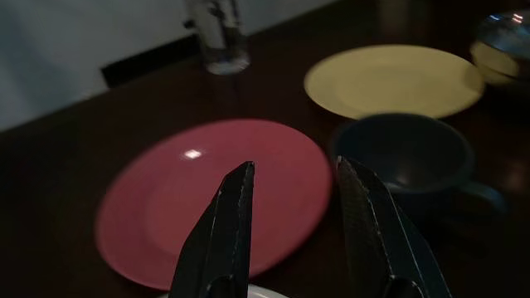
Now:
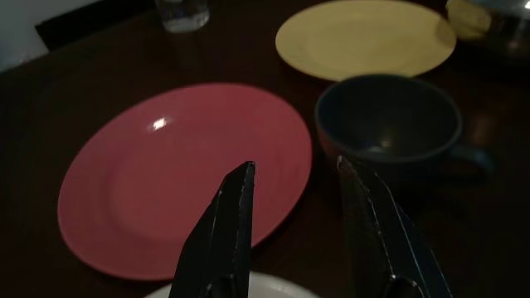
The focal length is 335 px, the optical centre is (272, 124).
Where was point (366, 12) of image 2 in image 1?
[395, 58]
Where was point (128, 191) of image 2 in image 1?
[159, 212]
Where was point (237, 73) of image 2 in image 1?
[268, 111]
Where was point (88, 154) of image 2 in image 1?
[129, 177]
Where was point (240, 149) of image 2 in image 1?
[264, 180]
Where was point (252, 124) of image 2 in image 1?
[277, 158]
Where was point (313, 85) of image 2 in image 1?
[338, 124]
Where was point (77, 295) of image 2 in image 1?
out of view
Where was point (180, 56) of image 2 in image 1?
[218, 95]
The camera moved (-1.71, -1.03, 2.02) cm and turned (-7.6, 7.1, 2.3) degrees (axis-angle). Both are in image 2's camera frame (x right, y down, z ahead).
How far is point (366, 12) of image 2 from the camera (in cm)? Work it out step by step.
Match in image 1: (395, 58)
Lens distortion: small
Without the rotation = (395, 58) rotated by (7.6, -7.1, -2.3) degrees = (350, 10)
Parallax in x = 350 - 366 = -16 px
Pixels from centre = 350 - 272 = 78 px
Depth = (focal length * move right - pixels from centre * move ahead) / parallax = (335 * (-1.71) - 78 * 2.02) / (-16) = (-572.85 - 157.56) / (-16) = -730.41 / (-16) = 45.7 cm
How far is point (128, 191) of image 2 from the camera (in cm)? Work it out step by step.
Match in image 1: (159, 212)
Lens distortion: small
Without the rotation = (159, 212) rotated by (7.6, -7.1, -2.3) degrees = (117, 174)
Parallax in y = 174 - 191 = -17 px
Pixels from centre = 174 - 124 = 50 px
Depth = (focal length * move down - pixels from centre * move ahead) / parallax = (335 * (-1.03) - 50 * 2.02) / (-17) = (-345.05 - 101) / (-17) = -446.05 / (-17) = 26.2 cm
